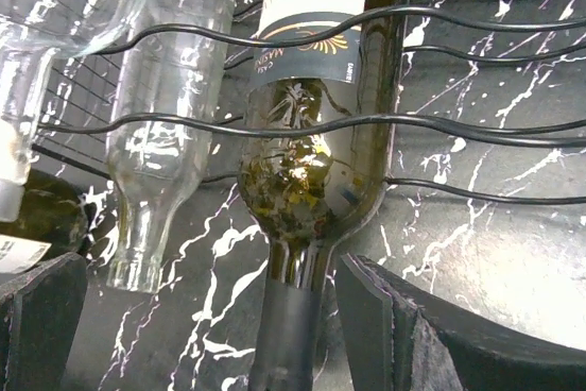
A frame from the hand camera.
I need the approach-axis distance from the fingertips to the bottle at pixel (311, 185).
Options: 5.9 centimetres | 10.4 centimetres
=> 5.9 centimetres
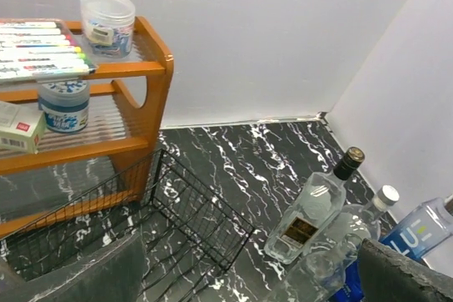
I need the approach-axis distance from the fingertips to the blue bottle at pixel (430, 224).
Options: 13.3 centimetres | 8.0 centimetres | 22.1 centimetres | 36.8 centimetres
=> 22.1 centimetres
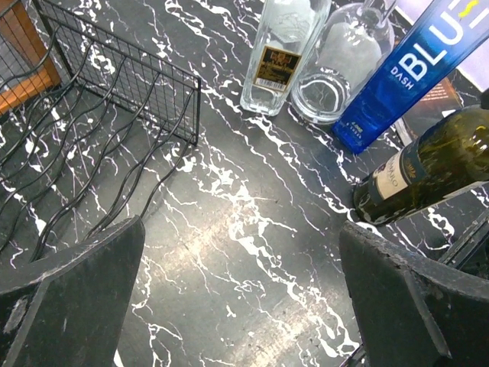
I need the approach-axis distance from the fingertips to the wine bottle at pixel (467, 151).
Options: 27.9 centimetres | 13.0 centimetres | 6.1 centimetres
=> 13.0 centimetres
